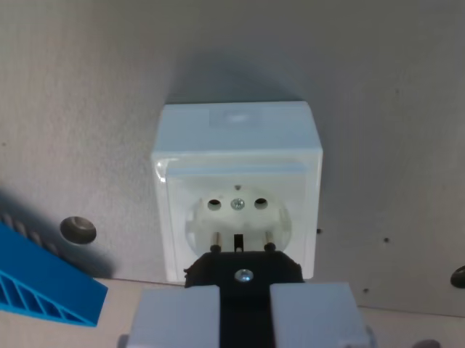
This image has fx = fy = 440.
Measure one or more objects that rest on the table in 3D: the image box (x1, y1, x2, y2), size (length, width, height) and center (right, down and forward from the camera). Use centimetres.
1. white power socket: [152, 102, 323, 281]; [5.9, 5.8, 4.7]; [0.2, 0.5, 18.4] cm

